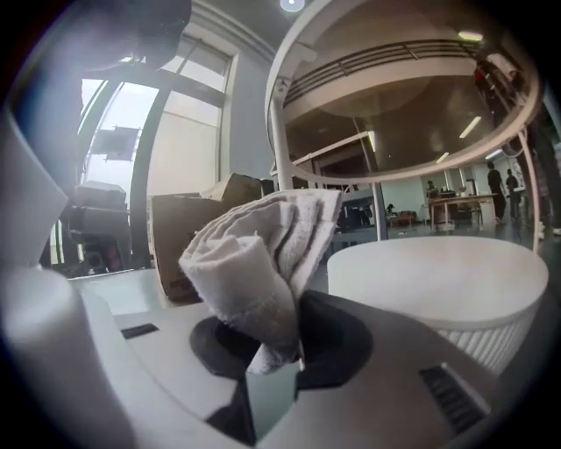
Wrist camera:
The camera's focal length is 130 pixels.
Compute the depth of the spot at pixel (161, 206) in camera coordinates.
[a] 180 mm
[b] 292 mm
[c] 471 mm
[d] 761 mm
c
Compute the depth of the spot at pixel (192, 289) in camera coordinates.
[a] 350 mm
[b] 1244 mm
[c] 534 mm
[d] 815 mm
c
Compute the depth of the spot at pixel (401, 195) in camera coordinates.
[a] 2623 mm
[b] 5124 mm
b
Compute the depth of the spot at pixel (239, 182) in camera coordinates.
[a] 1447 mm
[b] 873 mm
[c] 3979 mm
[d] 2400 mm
b
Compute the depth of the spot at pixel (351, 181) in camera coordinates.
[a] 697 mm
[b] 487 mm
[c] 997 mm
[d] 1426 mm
b
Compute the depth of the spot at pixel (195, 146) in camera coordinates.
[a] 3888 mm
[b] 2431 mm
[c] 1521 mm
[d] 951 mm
c
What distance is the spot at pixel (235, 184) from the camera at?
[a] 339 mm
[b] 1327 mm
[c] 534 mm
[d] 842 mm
d
